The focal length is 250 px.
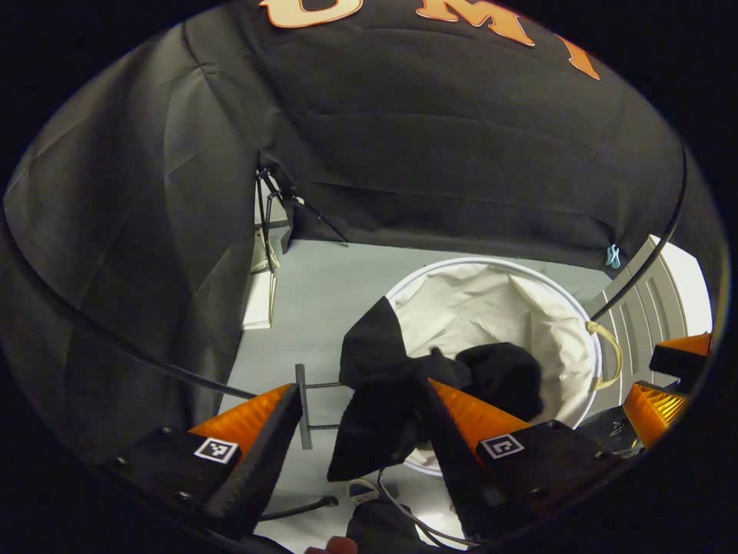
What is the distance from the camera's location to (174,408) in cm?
43.9

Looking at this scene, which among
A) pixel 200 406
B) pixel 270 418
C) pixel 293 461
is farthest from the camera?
pixel 200 406

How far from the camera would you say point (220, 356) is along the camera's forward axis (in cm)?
67.1

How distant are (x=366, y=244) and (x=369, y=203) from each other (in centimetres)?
20.7

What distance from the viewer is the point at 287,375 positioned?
676 mm

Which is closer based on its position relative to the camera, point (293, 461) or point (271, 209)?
point (293, 461)

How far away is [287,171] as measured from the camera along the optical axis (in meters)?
0.763

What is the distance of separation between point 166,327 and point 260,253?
1.604 feet

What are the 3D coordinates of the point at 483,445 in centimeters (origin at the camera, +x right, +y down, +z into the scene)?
(4.6, 7.3, 6.6)

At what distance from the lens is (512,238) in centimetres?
89.5

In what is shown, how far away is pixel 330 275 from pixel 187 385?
0.683 metres

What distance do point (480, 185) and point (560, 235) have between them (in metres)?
0.478

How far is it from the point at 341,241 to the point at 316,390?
66.6cm

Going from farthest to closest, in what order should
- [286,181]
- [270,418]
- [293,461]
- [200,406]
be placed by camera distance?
[286,181] → [200,406] → [293,461] → [270,418]

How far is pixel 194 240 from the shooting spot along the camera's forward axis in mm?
587

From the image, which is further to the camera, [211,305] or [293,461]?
[211,305]

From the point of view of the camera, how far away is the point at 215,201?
24.30 inches

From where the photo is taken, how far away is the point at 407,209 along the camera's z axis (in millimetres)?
874

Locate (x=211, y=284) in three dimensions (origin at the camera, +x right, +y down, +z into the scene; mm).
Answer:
(-506, 26, 674)

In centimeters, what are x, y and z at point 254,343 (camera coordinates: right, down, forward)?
(-39.1, 26.1, 75.4)

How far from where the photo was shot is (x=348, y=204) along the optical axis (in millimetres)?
889

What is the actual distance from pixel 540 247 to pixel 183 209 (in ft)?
4.312

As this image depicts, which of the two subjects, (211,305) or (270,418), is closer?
(270,418)
